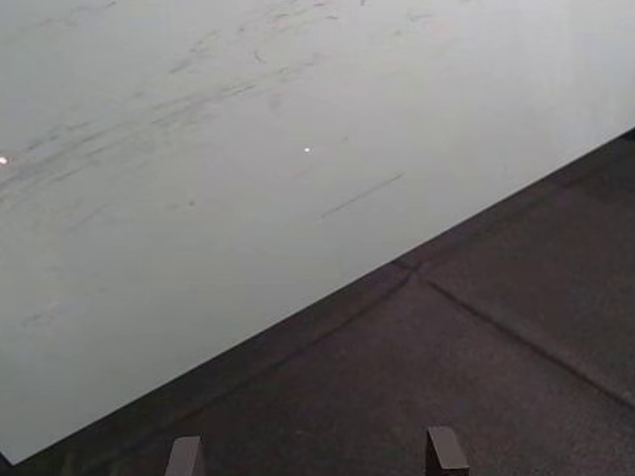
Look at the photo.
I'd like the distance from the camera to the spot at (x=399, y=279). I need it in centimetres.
57.8 cm.
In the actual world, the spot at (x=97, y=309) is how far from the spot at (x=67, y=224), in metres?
0.110 m.
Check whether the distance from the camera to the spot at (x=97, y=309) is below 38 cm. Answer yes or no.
No.
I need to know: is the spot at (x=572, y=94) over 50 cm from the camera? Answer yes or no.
Yes.
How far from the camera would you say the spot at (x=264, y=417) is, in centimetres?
47.3 cm.
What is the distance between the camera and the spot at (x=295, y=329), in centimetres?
56.4 cm.
